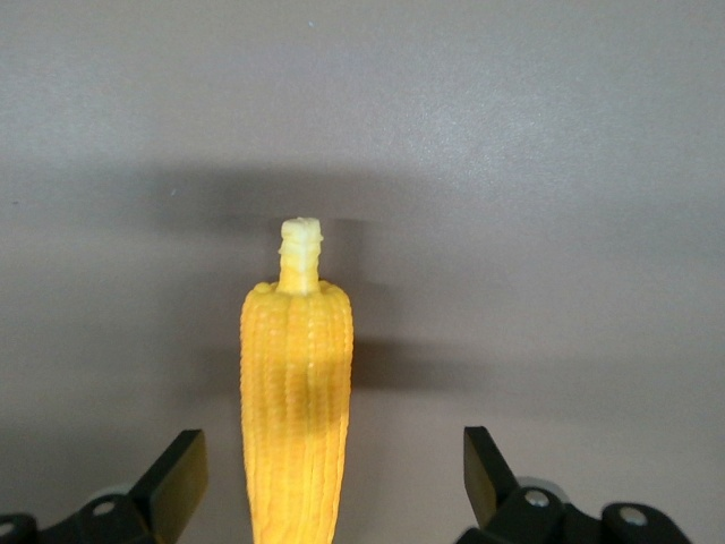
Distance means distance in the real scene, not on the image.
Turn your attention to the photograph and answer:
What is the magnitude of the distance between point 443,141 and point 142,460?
0.238 m

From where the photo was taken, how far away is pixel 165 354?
0.232 m

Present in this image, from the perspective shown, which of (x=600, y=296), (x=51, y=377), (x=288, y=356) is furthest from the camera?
(x=51, y=377)

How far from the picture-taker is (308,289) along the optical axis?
189 millimetres

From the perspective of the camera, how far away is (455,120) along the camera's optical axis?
199 mm

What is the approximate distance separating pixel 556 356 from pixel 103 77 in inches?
10.12

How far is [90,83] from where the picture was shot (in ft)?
0.658

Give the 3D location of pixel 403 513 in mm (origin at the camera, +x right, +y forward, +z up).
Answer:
(22, 250, -138)

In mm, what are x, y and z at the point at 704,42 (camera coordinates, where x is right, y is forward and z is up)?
(146, 188, 100)

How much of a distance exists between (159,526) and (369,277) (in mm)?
134

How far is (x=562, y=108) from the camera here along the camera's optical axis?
0.196m

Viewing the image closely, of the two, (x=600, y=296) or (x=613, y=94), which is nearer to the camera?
(x=613, y=94)

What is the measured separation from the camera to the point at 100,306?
227mm

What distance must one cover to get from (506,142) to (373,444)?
0.170m

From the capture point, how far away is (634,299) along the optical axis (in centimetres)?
21.5

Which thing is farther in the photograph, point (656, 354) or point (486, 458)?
point (656, 354)

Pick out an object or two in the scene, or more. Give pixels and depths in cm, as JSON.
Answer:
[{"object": "corn", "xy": [298, 409], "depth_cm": 18.6}]

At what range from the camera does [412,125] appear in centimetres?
20.0
